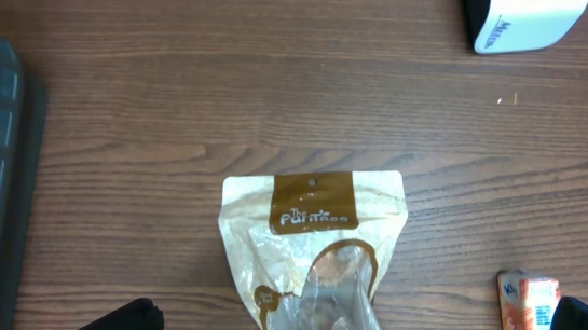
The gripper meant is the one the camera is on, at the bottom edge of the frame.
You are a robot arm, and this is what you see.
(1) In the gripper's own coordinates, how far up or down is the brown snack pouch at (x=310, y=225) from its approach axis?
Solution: 6.9 centimeters down
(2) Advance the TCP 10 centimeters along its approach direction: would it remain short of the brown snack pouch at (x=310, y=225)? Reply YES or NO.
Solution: YES
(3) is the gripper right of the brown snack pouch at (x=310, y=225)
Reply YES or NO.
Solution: YES
